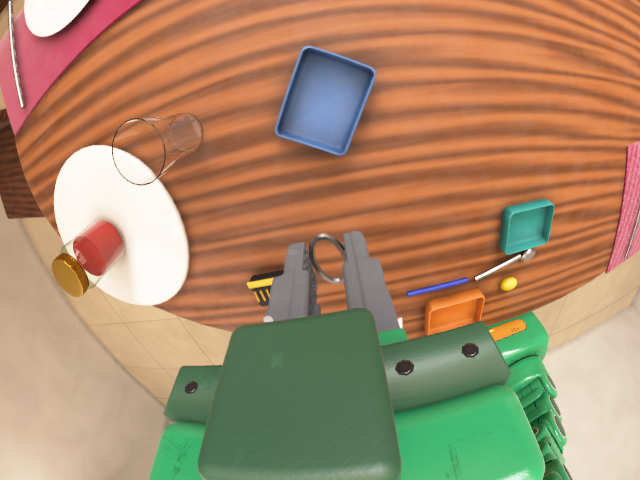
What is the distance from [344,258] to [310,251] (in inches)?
0.76

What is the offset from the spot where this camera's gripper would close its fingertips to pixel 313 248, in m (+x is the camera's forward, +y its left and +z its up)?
(-0.007, 0.009, 0.006)

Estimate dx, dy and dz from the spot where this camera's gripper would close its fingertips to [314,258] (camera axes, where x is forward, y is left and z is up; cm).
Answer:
(-0.4, 0.8, 0.0)

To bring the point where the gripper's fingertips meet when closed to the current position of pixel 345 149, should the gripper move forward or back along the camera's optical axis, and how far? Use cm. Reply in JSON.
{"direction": "forward", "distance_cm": 22.8}

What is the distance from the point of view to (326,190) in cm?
45.4

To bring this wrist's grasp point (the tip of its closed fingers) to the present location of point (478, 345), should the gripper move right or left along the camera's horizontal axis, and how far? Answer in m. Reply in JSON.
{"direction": "right", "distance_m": 0.036}

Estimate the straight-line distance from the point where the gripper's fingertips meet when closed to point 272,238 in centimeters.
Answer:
35.3

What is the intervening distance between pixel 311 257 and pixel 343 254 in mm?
18

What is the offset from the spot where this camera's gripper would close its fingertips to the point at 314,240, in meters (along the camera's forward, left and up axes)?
(-0.010, 0.008, 0.010)

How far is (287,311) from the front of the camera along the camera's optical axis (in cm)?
10.4

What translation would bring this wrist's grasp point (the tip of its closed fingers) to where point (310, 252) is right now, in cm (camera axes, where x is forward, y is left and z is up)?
(-0.6, 1.0, 0.3)

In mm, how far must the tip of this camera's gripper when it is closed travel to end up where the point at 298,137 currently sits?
294

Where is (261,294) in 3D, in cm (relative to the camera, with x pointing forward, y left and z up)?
(52.6, 11.4, -10.6)

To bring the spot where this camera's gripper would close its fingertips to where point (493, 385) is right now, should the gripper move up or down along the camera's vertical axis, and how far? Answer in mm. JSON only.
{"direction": "down", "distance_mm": 25}

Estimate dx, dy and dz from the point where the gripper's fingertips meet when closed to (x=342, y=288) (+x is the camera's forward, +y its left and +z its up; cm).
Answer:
(40.0, -4.1, -8.9)

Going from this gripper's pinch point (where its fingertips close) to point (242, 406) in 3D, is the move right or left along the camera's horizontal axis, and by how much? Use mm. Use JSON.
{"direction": "left", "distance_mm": 18}

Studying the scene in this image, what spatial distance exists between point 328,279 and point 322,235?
29mm

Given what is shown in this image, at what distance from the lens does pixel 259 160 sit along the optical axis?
0.43 meters

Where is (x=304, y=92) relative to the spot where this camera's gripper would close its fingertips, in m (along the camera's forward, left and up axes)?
(0.212, 0.028, 0.228)

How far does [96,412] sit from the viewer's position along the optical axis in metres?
1.56
